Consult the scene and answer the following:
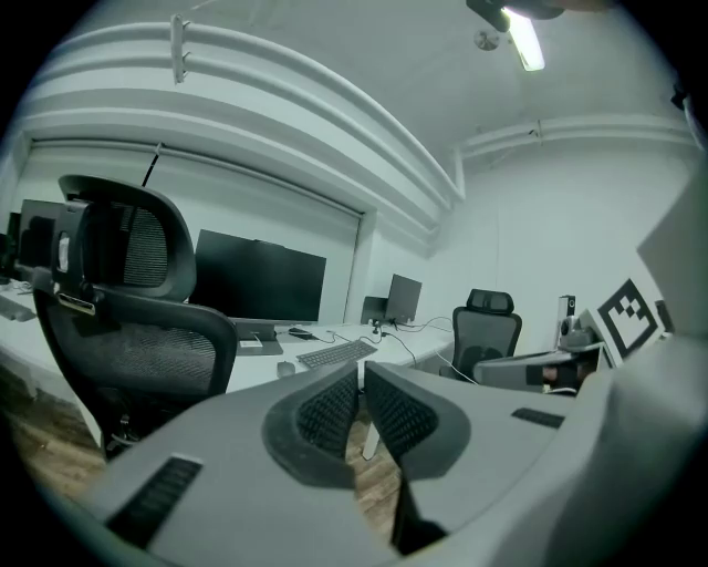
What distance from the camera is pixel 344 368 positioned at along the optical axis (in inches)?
3.69

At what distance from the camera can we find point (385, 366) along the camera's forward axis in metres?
0.10

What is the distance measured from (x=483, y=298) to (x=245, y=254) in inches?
58.61

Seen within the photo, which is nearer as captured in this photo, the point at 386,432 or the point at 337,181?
the point at 386,432

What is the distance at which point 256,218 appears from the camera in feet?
3.34

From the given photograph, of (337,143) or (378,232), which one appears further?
(378,232)

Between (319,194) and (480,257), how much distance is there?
1748 millimetres

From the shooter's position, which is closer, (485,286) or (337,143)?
(337,143)

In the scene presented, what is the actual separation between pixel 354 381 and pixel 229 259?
650 mm

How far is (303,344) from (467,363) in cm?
108.3

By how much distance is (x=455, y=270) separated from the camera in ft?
5.80

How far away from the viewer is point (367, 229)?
4.835 ft

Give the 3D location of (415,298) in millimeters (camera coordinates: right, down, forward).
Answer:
(592, 163, 1636)

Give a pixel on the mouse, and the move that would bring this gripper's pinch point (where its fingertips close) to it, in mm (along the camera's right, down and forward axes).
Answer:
(287, 369), offset (-235, 230, 376)

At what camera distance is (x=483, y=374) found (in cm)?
11.8

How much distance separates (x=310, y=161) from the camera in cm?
101.9

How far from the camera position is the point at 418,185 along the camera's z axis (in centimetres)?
127.3

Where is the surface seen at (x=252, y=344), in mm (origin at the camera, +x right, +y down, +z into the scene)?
(-425, 256, 597)
